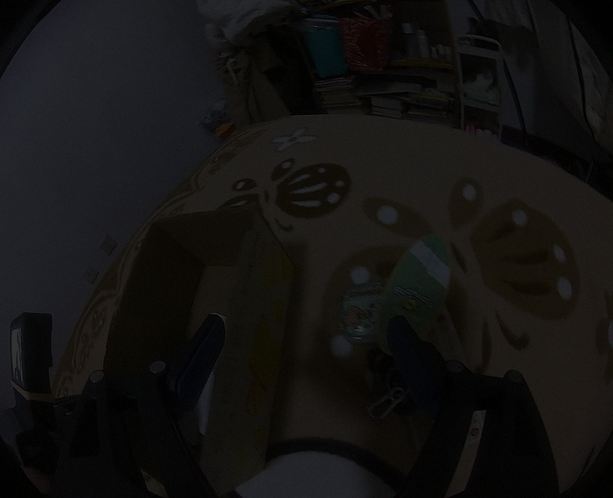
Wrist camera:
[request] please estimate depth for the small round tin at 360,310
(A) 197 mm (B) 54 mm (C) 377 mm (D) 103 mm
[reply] (A)
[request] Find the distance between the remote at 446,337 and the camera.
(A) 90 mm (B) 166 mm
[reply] (B)
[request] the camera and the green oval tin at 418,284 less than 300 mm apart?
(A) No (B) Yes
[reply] (B)
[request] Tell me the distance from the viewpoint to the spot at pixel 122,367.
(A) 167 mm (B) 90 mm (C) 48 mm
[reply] (A)
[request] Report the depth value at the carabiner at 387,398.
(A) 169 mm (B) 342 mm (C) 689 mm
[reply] (A)
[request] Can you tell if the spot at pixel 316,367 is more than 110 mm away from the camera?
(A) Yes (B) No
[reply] (A)
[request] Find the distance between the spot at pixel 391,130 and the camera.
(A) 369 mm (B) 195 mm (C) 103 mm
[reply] (A)
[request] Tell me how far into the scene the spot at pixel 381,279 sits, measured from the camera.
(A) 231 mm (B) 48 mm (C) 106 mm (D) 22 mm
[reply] (A)
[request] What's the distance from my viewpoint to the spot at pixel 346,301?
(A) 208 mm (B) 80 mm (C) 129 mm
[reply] (A)
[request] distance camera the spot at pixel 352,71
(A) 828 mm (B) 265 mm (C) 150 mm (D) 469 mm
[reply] (A)
